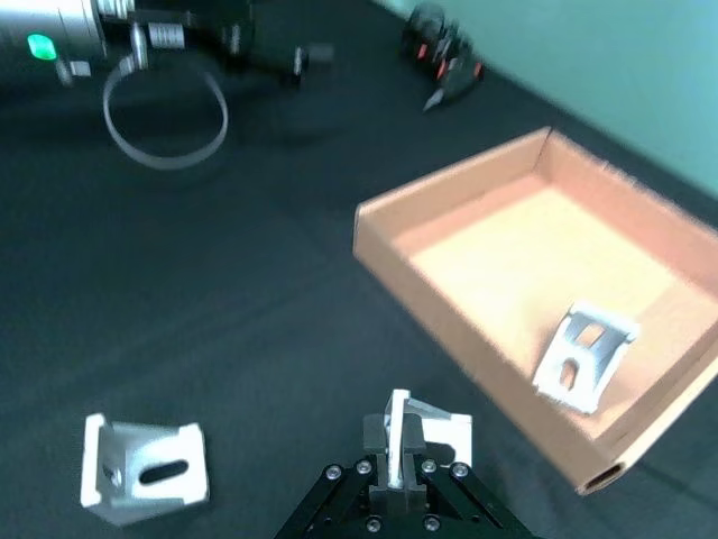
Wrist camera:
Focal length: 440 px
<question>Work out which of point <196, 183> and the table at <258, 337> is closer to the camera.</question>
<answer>The table at <258, 337>.</answer>
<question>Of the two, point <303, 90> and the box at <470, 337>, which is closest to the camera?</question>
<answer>The box at <470, 337>.</answer>
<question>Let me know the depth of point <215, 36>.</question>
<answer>About 11.3 inches.</answer>
